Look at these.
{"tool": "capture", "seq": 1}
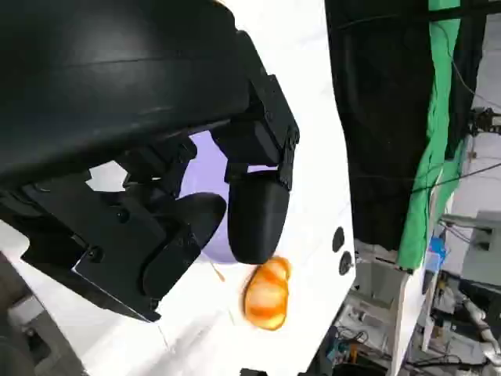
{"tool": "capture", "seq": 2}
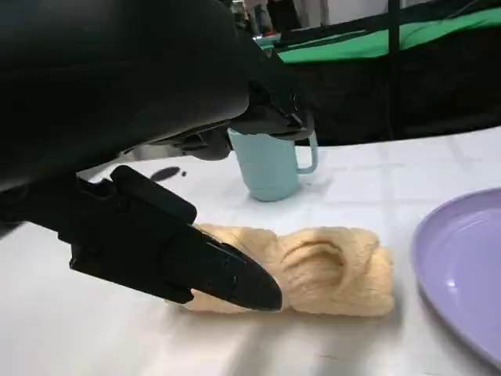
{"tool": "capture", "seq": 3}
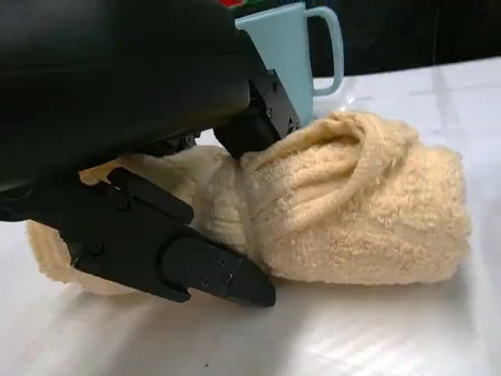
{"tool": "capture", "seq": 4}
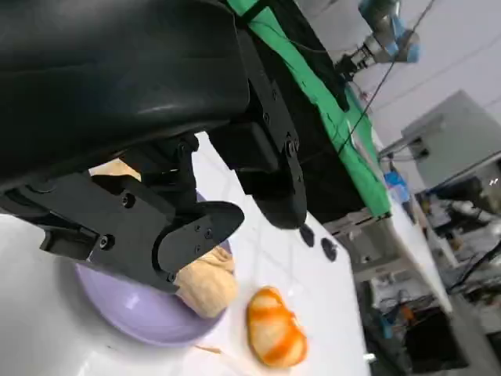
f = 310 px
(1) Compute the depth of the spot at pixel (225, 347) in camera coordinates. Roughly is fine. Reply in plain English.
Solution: The photo places the spot at pixel (225, 347) at a depth of 0.35 m.
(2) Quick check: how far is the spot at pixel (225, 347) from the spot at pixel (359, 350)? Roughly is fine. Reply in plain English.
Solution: The Euclidean distance from the spot at pixel (225, 347) to the spot at pixel (359, 350) measures 0.34 m.
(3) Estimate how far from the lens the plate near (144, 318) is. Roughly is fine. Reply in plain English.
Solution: From the viewpoint of this photo, the plate near (144, 318) is 0.29 m away.
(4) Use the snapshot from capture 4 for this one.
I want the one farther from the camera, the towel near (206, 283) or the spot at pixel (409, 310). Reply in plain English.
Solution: Ranking the towel near (206, 283) and the spot at pixel (409, 310) by depth, the farther comes out as the spot at pixel (409, 310).
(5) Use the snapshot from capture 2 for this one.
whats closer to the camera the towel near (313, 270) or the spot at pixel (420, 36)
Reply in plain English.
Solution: Between the towel near (313, 270) and the spot at pixel (420, 36), the lens is nearest to the towel near (313, 270).
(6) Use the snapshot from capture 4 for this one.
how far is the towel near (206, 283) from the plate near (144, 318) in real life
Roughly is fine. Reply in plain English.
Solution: Measured point to point, the plate near (144, 318) and the towel near (206, 283) are 0.06 m apart.
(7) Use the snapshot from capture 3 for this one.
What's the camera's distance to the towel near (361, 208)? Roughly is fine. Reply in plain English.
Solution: The camera sees the towel near (361, 208) at a depth of 0.10 m.
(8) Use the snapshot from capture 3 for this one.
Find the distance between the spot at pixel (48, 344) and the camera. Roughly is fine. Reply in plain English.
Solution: Along the camera's viewing axis, the spot at pixel (48, 344) is 0.14 m out.
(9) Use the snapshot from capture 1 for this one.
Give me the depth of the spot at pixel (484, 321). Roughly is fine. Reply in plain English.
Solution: In camera coordinates, the spot at pixel (484, 321) has a depth of 1.63 m.
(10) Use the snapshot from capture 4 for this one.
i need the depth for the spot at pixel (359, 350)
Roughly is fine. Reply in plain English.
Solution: The depth at the spot at pixel (359, 350) is 0.57 m.
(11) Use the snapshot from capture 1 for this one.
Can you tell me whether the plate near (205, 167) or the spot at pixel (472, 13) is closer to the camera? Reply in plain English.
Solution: Between the spot at pixel (472, 13) and the plate near (205, 167), the nearer to the camera turns out to be the plate near (205, 167).
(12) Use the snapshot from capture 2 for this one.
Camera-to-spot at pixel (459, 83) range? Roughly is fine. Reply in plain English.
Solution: The camera is separated from the spot at pixel (459, 83) by 0.76 m.
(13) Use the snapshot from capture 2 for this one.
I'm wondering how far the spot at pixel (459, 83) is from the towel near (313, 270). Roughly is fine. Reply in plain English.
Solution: The estimated distance from the spot at pixel (459, 83) to the towel near (313, 270) is 0.80 m.
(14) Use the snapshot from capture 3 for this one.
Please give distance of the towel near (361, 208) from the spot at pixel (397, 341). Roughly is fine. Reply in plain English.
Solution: The Euclidean distance from the towel near (361, 208) to the spot at pixel (397, 341) measures 0.05 m.
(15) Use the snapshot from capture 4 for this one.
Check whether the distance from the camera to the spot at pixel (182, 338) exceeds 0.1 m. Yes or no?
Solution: Yes.
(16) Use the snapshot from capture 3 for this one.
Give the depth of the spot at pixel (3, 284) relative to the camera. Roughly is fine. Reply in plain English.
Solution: The distance between the camera and the spot at pixel (3, 284) comes out to 0.19 m.
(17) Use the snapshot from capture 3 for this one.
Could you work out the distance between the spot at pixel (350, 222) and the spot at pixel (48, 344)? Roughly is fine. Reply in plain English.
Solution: From the spot at pixel (350, 222) to the spot at pixel (48, 344) it is 0.15 m.
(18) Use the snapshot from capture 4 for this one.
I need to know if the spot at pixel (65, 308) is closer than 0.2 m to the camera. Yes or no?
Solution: No.
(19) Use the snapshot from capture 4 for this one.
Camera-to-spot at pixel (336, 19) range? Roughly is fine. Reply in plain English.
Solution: The depth of the spot at pixel (336, 19) is 1.78 m.
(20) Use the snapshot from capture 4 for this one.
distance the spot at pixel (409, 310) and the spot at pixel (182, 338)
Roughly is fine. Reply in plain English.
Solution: The spot at pixel (182, 338) lies at a distance from the spot at pixel (409, 310) of about 2.31 m.
